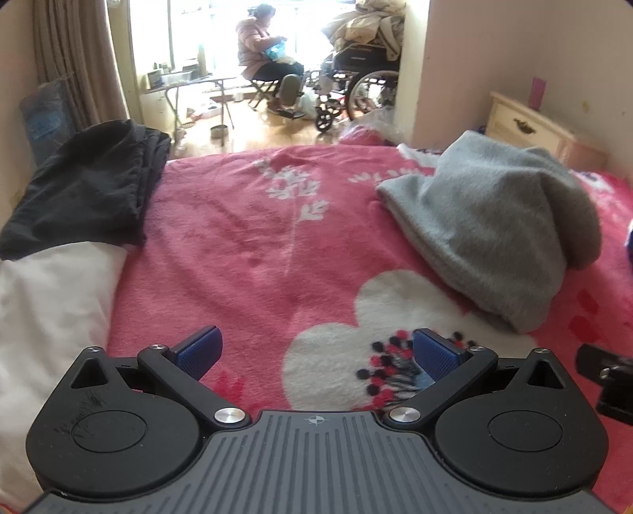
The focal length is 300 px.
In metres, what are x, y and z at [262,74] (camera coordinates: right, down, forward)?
(-0.454, -1.516, 2.035)

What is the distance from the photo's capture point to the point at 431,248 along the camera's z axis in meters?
0.276

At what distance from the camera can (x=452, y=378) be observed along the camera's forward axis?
7.8 cm

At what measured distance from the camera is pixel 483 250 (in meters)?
0.240

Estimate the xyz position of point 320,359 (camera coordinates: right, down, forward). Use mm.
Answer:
(2, 80, 230)

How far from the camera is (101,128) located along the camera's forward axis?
1.094ft

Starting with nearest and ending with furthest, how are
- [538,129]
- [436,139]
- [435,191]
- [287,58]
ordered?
[435,191]
[538,129]
[436,139]
[287,58]

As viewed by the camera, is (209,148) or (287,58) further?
(287,58)

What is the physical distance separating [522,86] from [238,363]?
1.867 meters

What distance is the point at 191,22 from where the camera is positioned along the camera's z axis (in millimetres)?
1822

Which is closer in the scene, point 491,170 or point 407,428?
point 407,428

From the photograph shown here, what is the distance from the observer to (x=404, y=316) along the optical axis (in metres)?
0.259

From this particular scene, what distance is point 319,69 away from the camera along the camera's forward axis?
1660 mm

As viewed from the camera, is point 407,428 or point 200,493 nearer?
point 200,493

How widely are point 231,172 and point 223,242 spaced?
157 millimetres

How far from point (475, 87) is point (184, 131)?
203.6cm

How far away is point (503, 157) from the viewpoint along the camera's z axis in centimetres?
28.0

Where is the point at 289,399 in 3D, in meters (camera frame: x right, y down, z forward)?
(-0.022, 0.104, 0.205)

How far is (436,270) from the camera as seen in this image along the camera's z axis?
0.913 feet

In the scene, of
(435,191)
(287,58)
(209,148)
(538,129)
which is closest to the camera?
(435,191)

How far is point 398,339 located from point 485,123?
1635 mm

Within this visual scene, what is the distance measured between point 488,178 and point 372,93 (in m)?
1.803

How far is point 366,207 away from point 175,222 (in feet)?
0.800
